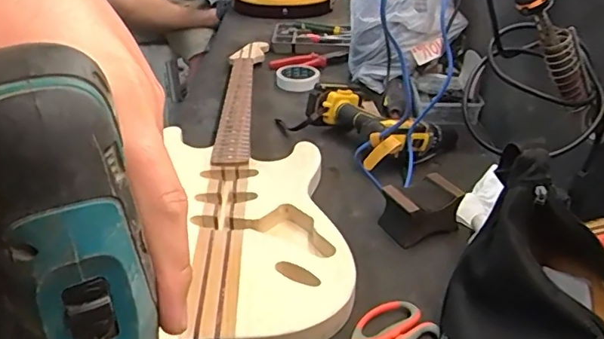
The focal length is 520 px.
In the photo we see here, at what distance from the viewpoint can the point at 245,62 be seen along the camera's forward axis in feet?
3.818

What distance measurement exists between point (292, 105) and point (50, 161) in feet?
3.007

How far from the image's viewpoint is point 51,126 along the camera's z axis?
145 mm

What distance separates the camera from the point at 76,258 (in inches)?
6.20

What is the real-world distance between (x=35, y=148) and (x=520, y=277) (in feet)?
1.416

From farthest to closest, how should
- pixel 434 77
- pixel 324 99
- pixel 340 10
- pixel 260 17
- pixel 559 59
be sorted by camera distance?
1. pixel 340 10
2. pixel 260 17
3. pixel 434 77
4. pixel 324 99
5. pixel 559 59

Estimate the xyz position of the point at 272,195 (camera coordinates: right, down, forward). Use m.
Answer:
(-0.042, 0.036, 0.728)

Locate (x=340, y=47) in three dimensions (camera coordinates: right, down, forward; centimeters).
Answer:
(9.4, -29.8, 125.7)

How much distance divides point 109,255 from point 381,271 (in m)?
0.517

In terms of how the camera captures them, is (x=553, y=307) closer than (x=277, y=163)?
Yes

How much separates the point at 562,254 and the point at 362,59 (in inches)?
27.98

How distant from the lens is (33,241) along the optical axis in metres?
0.153

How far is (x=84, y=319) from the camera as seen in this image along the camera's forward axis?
17.2cm

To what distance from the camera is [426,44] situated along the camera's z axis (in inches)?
39.35

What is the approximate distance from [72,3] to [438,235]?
0.579m

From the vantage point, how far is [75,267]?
0.524 feet

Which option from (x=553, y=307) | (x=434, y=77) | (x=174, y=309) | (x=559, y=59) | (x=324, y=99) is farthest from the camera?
(x=434, y=77)

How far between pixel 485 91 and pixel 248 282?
1.878 feet

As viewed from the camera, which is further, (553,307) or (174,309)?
(553,307)

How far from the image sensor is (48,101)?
0.474 ft

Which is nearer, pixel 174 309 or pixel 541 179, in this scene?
pixel 174 309

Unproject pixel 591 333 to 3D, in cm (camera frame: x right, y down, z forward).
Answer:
(23.4, 13.2, 42.5)

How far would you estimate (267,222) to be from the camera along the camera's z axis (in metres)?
0.679
